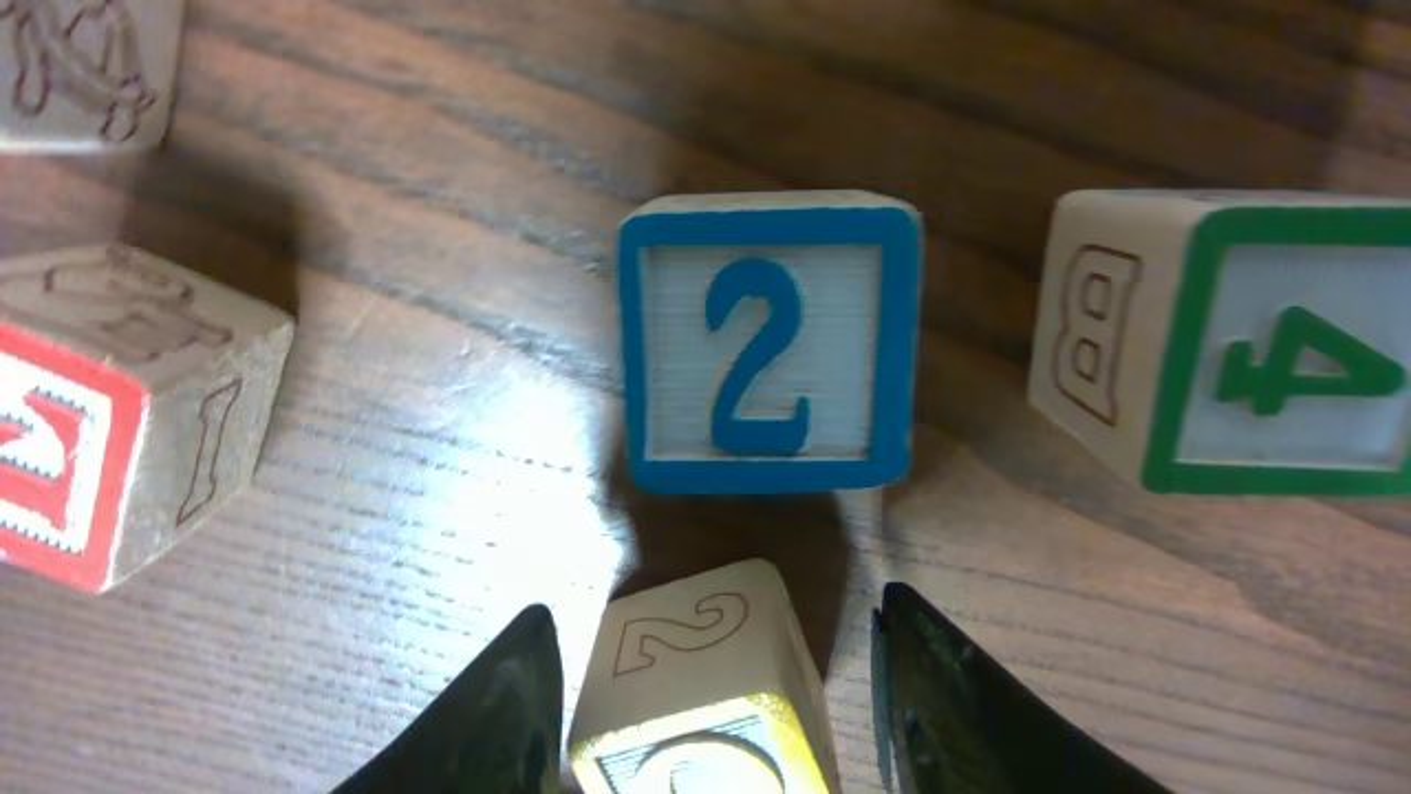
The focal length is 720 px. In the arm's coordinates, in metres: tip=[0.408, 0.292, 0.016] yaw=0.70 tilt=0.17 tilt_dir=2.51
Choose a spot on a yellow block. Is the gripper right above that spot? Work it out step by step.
Yellow block: at (704, 676)
Going straight down, the gripper lands at: (697, 656)
Error right in the image ≈ 0.002 m
Error up in the image ≈ 0.002 m
Image right, in the arm's axes = (cos(yaw), sin(yaw)) = (cos(0.70), sin(0.70)) = (0.765, 0.644)
Image up, in the arm's axes = (-sin(yaw), cos(yaw)) = (-0.644, 0.765)
Move = error right × image right + error up × image up = 0.002 × (0.765, 0.644) + 0.002 × (-0.644, 0.765) = (0.000, 0.003) m
Target = tip + move = (0.408, 0.292) + (0.000, 0.003) = (0.408, 0.295) m
Length of the move = √(0.000² + 0.003²) = 0.003 m
Lined up (within 0.02 m)? 0.003 < 0.02, so yes
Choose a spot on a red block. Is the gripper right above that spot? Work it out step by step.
Red block: at (100, 451)
Going straight down, the gripper lands at: (697, 656)
Error right in the image ≈ -0.066 m
Error up in the image ≈ 0.031 m
Image right, in the arm's axes = (cos(yaw), sin(yaw)) = (cos(0.70), sin(0.70)) = (0.765, 0.644)
Image up, in the arm's axes = (-sin(yaw), cos(yaw)) = (-0.644, 0.765)
Move = error right × image right + error up × image up = -0.066 × (0.765, 0.644) + 0.031 × (-0.644, 0.765) = (-0.070, -0.019) m
Target = tip + move = (0.408, 0.292) + (-0.070, -0.019) = (0.338, 0.273) m
Length of the move = √((-0.070)² + (-0.019)²) = 0.073 m
Lined up (within 0.02 m)? 0.073 ≥ 0.02, so no
